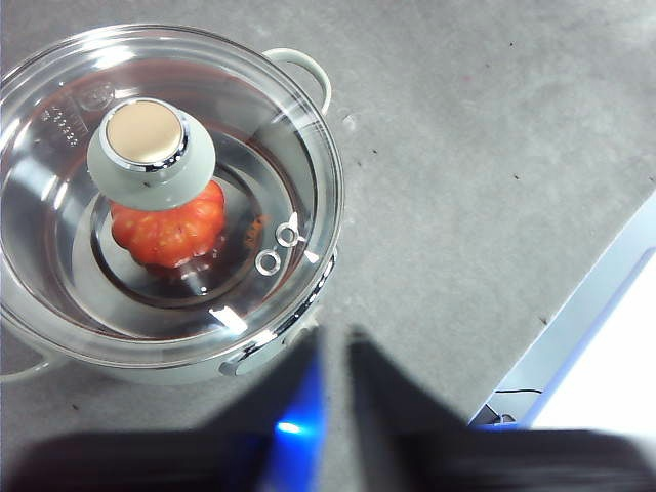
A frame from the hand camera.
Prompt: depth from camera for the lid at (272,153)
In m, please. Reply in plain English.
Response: In this image, the depth of the lid at (272,153) is roughly 0.390 m.

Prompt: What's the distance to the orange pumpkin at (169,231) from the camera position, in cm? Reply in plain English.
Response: Seen from the camera, the orange pumpkin at (169,231) lies at a depth of 33.2 cm.

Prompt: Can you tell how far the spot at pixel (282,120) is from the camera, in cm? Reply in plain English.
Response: The camera sees the spot at pixel (282,120) at a depth of 36.9 cm.

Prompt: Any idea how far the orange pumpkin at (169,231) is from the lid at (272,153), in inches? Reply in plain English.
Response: The distance from the orange pumpkin at (169,231) to the lid at (272,153) is 4.3 in.

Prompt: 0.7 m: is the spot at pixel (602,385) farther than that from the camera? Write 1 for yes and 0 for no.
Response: 0

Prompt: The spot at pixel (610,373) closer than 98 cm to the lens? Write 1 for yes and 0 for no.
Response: 1

